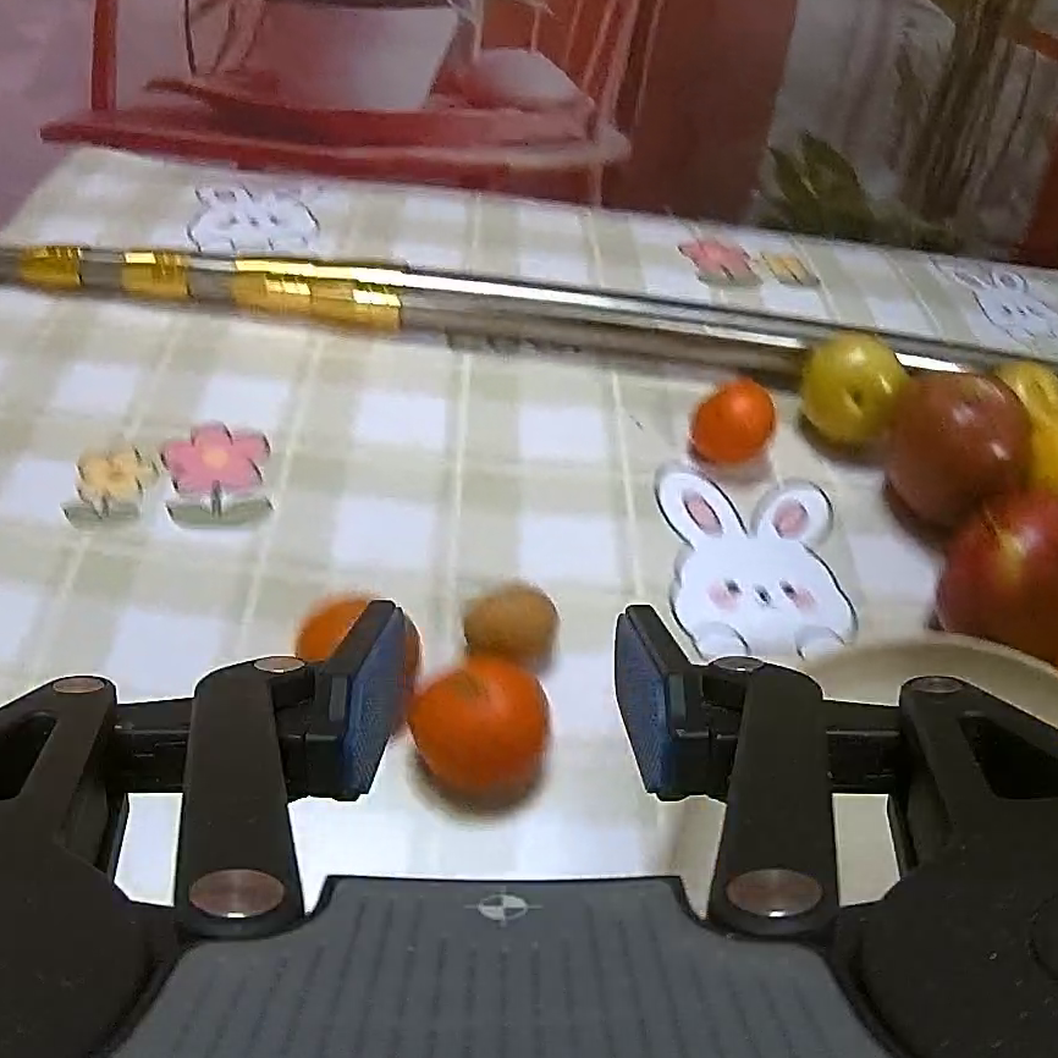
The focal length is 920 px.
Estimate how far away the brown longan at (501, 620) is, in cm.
28.8
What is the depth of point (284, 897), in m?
0.061
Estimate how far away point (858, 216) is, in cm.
76.2
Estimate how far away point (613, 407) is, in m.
0.393
